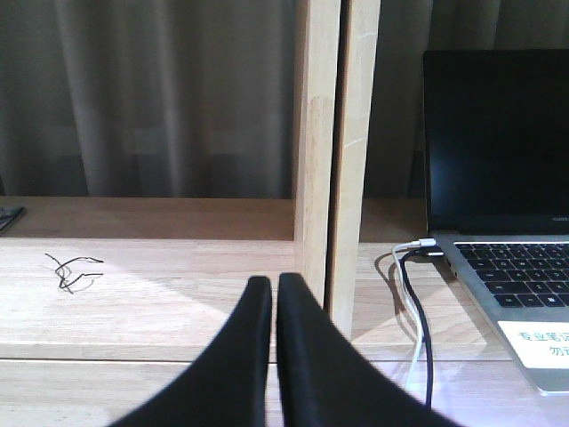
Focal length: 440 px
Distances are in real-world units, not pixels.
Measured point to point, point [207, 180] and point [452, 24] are 42.0 cm apart.
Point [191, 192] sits 69.8 cm from the camera.
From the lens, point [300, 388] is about 7.0 cm away.
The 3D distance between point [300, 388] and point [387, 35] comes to 61.6 cm.
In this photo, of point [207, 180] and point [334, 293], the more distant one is point [207, 180].
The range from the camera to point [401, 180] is 68.6 cm.
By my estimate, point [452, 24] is 61.4 cm from the camera.
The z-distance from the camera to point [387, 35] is 61.2 cm.
